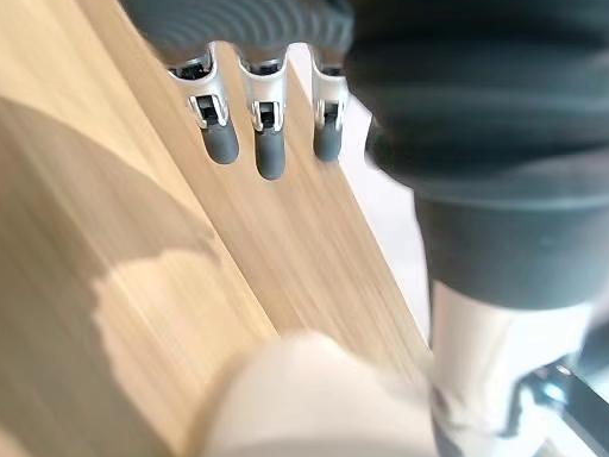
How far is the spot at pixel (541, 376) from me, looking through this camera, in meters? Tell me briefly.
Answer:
About 0.063m from the camera.
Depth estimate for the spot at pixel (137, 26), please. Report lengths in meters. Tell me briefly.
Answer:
Somewhere near 0.072m.
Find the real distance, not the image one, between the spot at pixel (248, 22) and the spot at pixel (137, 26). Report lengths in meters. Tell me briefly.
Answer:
About 0.023m, straight-line.
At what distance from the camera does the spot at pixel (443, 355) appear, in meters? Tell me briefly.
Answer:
The spot at pixel (443, 355) sits about 0.073m away.
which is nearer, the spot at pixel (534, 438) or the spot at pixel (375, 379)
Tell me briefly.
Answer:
That would be the spot at pixel (534, 438).
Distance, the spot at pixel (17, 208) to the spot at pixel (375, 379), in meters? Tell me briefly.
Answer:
I get 0.148m.
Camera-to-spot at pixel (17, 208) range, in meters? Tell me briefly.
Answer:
Close to 0.086m.
